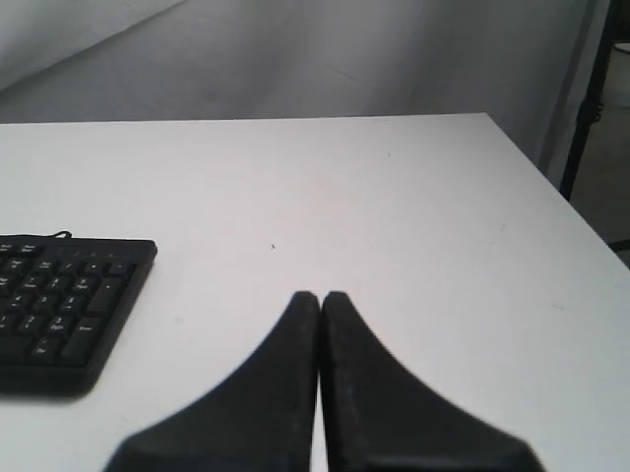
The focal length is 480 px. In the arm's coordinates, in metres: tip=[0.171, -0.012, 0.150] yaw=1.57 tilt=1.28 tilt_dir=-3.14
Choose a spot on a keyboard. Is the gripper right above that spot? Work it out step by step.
Keyboard: pixel (69, 289)
Going straight down, the gripper lands: below the image
Gap right in the image ≈ -0.177 m
Gap up in the image ≈ 0.176 m
Image right, in the arm's axes = (cos(yaw), sin(yaw)) = (cos(1.57), sin(1.57)) = (0.001, 1.000)
Image up, in the arm's axes = (-sin(yaw), cos(yaw)) = (-1.000, 0.001)
Move = gap right * image right + gap up * image up = -0.177 * (0.001, 1.000) + 0.176 * (-1.000, 0.001) = (-0.176, -0.177) m
New position = tip + move = (0.171, -0.012) + (-0.176, -0.177) = (-0.005, -0.189) m
Length of the move = sqrt((-0.176)^2 + (-0.177)^2) = 0.250 m
Lined up (within 0.02 m)? 0.250 >= 0.02, so no
